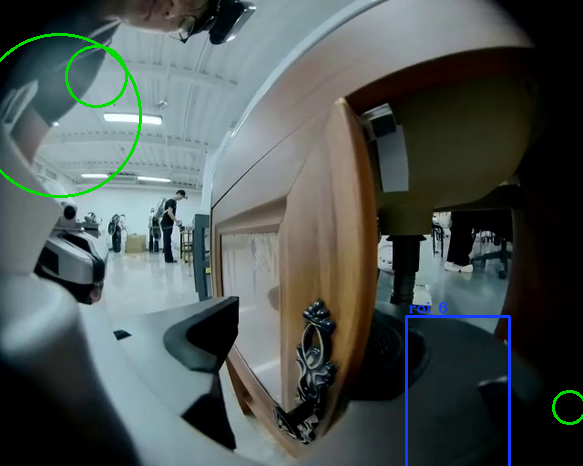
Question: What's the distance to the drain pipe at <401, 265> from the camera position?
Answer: 6.2in

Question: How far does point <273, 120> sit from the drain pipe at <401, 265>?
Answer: 8.8in

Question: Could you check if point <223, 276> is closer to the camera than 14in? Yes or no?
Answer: yes

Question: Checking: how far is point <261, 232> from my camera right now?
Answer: 4.0in

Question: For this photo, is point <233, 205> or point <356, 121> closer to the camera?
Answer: point <356, 121>

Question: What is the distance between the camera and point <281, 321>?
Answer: 3.1in

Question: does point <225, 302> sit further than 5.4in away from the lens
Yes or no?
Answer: no

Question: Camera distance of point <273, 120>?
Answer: 3.5in

